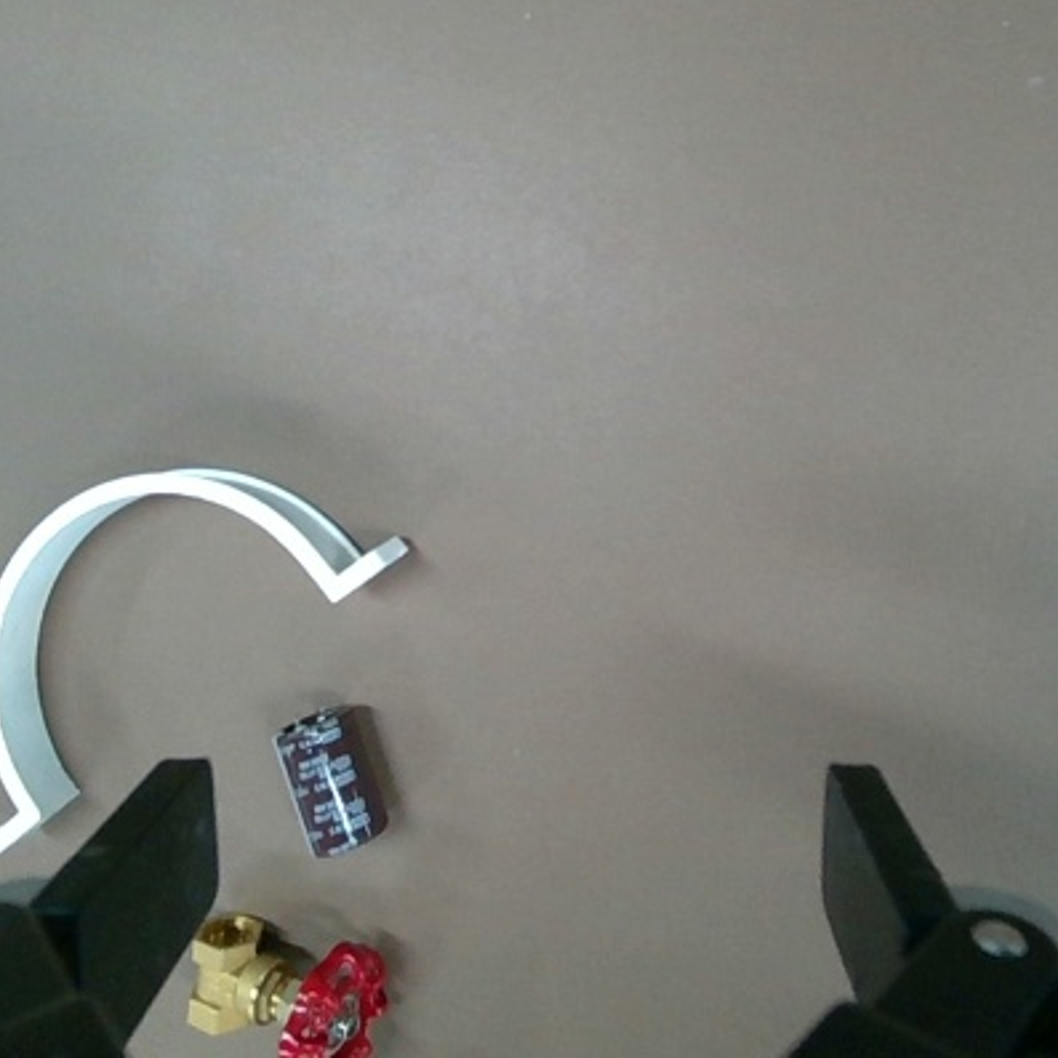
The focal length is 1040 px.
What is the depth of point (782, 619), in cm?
36.6
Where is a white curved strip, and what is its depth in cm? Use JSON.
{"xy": [11, 638], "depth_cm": 39.9}
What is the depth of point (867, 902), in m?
0.125
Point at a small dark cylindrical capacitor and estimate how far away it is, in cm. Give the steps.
Pixel: (329, 782)
Edges: (319, 713), (347, 852)
Span in the image = √((347 − 319)² + (852 − 713)²) = 142 px
Actual span ≈ 5.0 cm
Distance = focal length × actual span / span in the image = 1040 × 5.0 / 142 = 36.6 cm
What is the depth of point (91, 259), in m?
0.404
